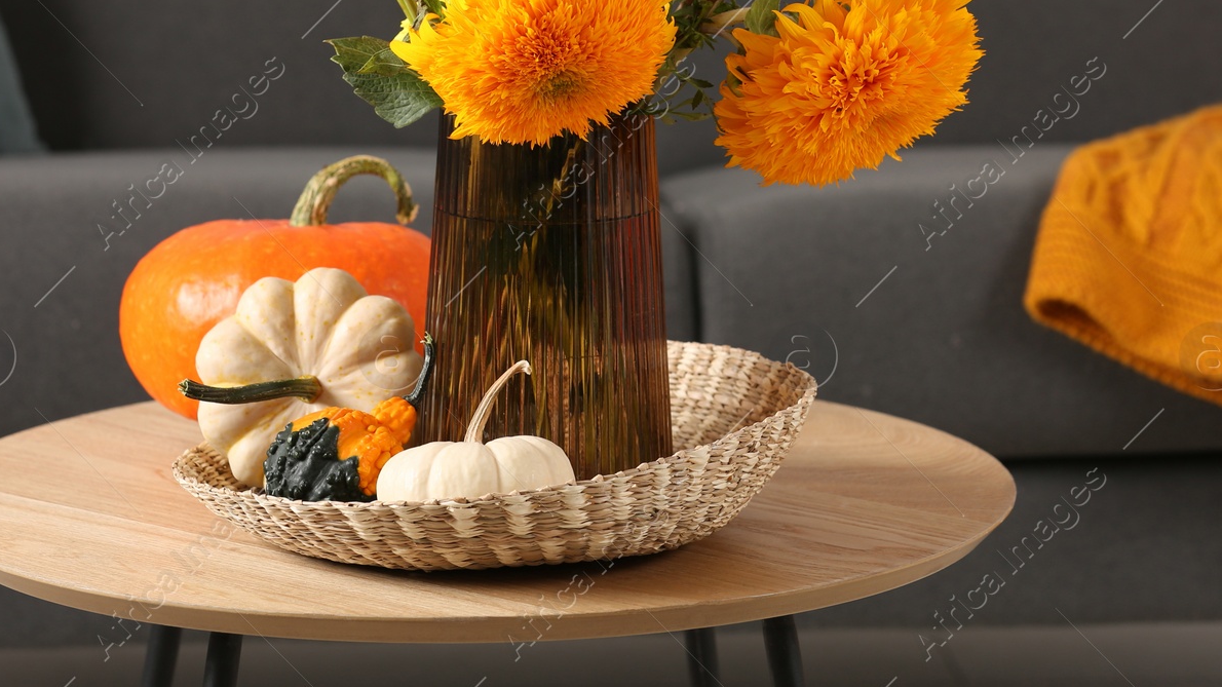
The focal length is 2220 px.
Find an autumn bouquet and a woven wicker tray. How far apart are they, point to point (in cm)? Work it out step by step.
Autumn bouquet: at (613, 3), depth: about 99.1 cm
Woven wicker tray: at (557, 519), depth: about 100.4 cm
Difference in the image plane: about 23.4 cm
Depth difference = 100.4 - 99.1 = 1.3 cm
Distance = sqrt(difference in the image plane^2 + depth difference^2) = sqrt(23.4^2 + 1.3^2) = 23.4 cm
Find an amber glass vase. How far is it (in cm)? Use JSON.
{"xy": [552, 294], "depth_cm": 107.4}
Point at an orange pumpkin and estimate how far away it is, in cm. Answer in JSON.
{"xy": [257, 255], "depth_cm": 129.7}
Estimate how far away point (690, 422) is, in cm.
125.1
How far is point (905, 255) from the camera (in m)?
1.680
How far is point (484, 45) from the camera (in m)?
0.988
